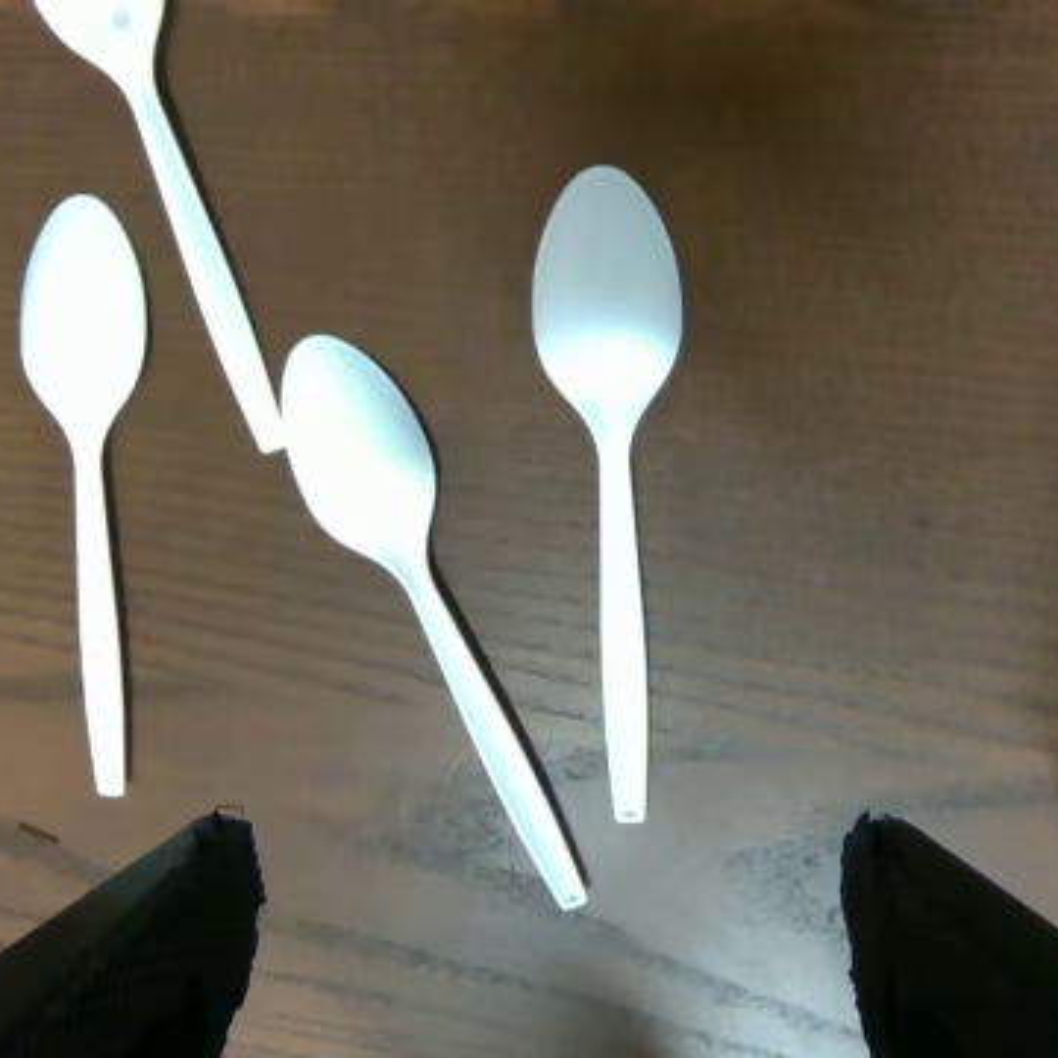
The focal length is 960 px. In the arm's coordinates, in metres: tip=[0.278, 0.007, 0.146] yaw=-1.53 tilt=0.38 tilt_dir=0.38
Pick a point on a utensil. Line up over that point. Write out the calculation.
Utensil: at (606, 283)
Going straight down, the gripper lands at: (615, 602)
Error right in the picture: about -0.004 m
Error up in the picture: about 0.082 m
Picture right, in the arm's axes = (cos(yaw), sin(yaw)) = (cos(-1.53), sin(-1.53)) = (0.041, -0.999)
Picture up, in the arm's axes = (-sin(yaw), cos(yaw)) = (0.999, 0.041)
Move = error right * picture right + error up * picture up = -0.004 * (0.041, -0.999) + 0.082 * (0.999, 0.041) = (0.082, 0.007) m
Target = tip + move = (0.278, 0.007) + (0.082, 0.007) = (0.360, 0.014) m
Distance to move = sqrt(0.082^2 + 0.007^2) = 0.082 m
Lined up before moving (within 0.02 m)? 0.082 >= 0.02, so no
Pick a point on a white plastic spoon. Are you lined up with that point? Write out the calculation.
White plastic spoon: at (83, 292)
Going straight down, the gripper lands at: (615, 602)
Error right in the picture: about -0.147 m
Error up in the picture: about 0.082 m
Picture right, in the arm's axes = (cos(yaw), sin(yaw)) = (cos(-1.53), sin(-1.53)) = (0.041, -0.999)
Picture up, in the arm's axes = (-sin(yaw), cos(yaw)) = (0.999, 0.041)
Move = error right * picture right + error up * picture up = -0.147 * (0.041, -0.999) + 0.082 * (0.999, 0.041) = (0.076, 0.150) m
Target = tip + move = (0.278, 0.007) + (0.076, 0.150) = (0.354, 0.157) m
Distance to move = sqrt(0.076^2 + 0.150^2) = 0.168 m
Lined up (within 0.02 m)? 0.168 >= 0.02, so no
